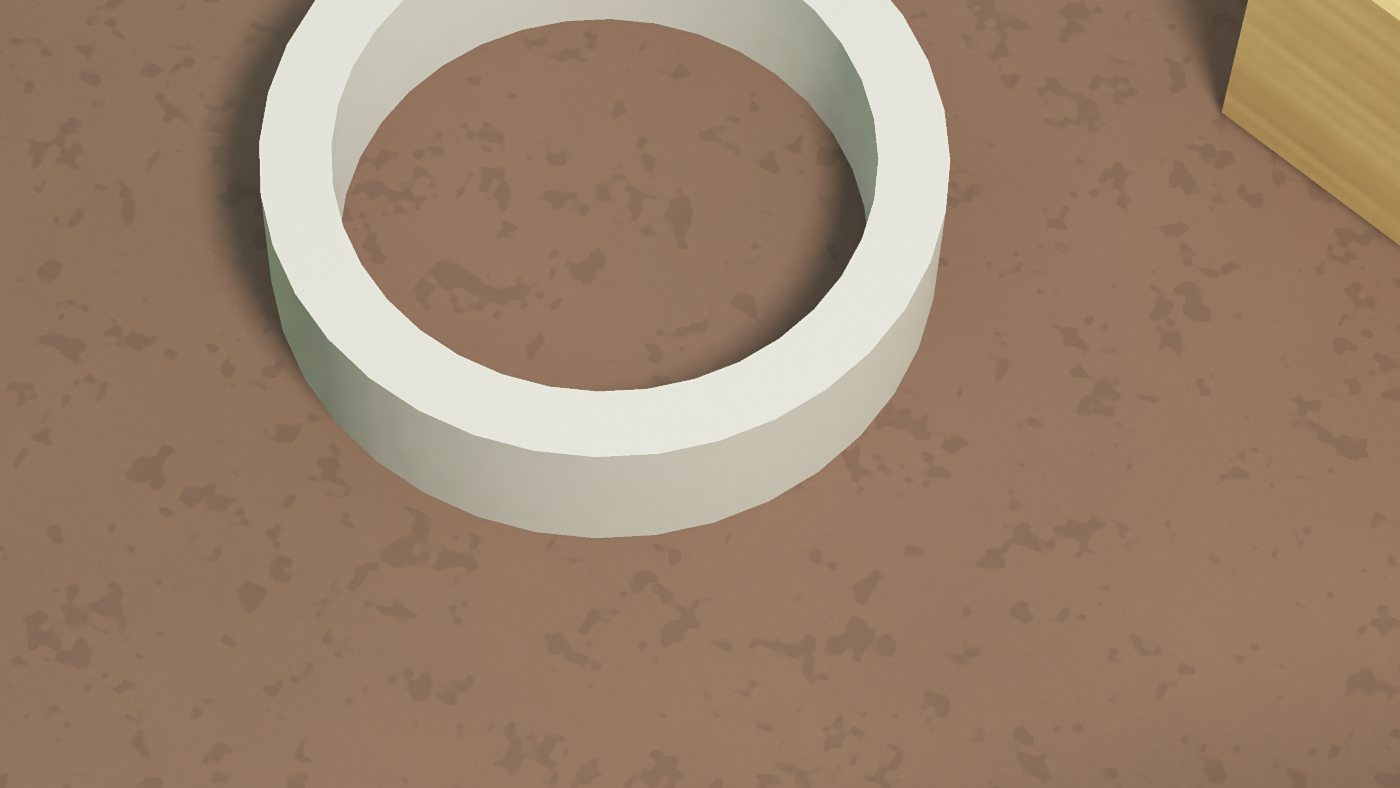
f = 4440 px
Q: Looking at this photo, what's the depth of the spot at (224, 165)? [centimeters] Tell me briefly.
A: 64.2 centimetres, roughly.
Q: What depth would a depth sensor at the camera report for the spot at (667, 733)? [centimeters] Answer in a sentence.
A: The spot at (667, 733) sits about 60.1 centimetres away.
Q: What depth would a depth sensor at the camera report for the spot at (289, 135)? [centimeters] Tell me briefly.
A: Close to 61.7 centimetres.
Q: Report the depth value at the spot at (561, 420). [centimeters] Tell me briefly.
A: 59.6 centimetres.
